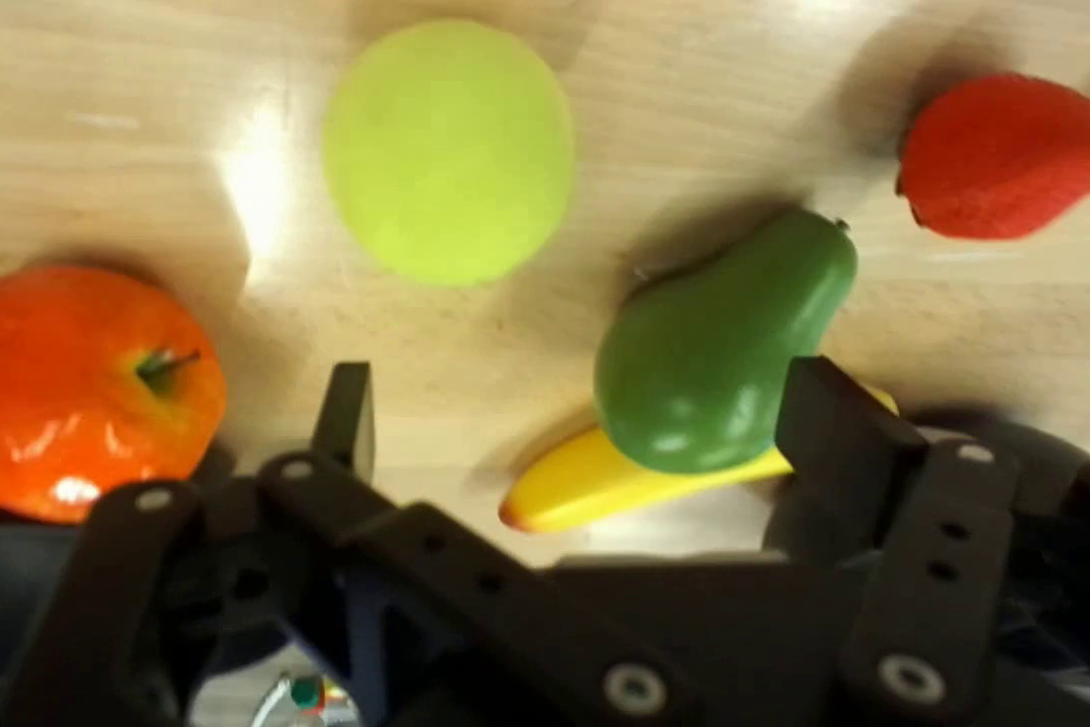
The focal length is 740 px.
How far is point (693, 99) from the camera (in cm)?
19.8
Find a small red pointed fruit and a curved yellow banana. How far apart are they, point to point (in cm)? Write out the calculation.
Small red pointed fruit: pixel (998, 161), depth ≈ 18.6 cm
Curved yellow banana: pixel (625, 492), depth ≈ 29.1 cm
Difference in the image plane ≈ 12.3 cm
Depth difference = 29.1 - 18.6 = 10.5 cm
Straight-line distance = sqrt(difference in the image plane^2 + depth difference^2) = sqrt(12.3^2 + 10.5^2) = 16.2 cm
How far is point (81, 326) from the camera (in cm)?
19.3
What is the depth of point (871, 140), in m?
0.214
